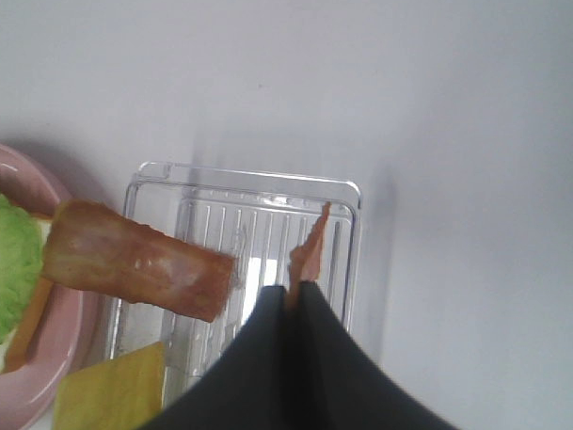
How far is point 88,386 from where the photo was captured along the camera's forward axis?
0.25 meters

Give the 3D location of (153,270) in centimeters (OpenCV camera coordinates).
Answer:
(-8.0, 3.3, 28.5)

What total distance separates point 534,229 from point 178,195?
21.5cm

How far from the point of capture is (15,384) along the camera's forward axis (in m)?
0.33

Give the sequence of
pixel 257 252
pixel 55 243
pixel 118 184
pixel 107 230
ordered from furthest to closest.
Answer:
1. pixel 118 184
2. pixel 257 252
3. pixel 107 230
4. pixel 55 243

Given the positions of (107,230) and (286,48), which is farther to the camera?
(286,48)

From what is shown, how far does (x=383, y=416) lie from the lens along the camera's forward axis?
2.61 inches

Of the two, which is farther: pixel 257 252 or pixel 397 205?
pixel 257 252

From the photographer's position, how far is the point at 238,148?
30.4 centimetres

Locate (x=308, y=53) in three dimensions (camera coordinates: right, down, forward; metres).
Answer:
(0.014, -0.103, 0.294)

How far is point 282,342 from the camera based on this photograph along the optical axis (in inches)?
3.73

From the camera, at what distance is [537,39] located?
261 millimetres

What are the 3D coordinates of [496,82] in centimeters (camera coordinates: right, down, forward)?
(11.9, -7.5, 26.5)

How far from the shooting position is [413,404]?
71mm

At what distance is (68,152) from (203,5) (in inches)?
5.57

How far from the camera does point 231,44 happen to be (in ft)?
1.01

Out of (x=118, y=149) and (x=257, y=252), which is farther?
(x=118, y=149)

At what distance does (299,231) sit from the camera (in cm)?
29.0

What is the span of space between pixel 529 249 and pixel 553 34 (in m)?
0.12

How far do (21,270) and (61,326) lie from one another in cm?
4.8

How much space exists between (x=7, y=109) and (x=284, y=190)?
0.23 metres

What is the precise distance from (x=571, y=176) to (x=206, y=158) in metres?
0.21

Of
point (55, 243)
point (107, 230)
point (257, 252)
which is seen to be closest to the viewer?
point (55, 243)
